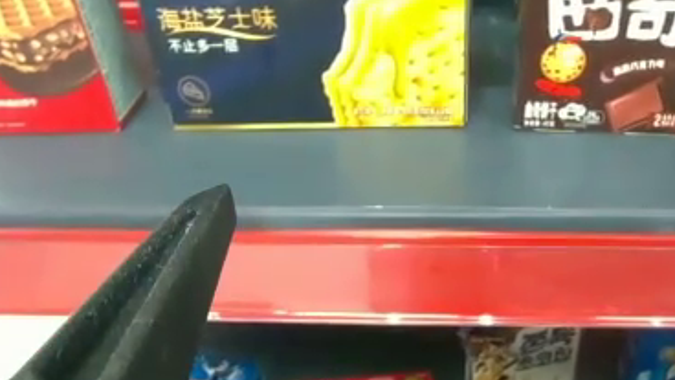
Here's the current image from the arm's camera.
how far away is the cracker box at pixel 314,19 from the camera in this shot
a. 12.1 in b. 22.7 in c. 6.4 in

a. 12.1 in

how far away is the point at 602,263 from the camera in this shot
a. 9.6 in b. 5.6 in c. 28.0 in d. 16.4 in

a. 9.6 in

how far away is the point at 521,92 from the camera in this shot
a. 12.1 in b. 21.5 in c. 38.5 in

a. 12.1 in

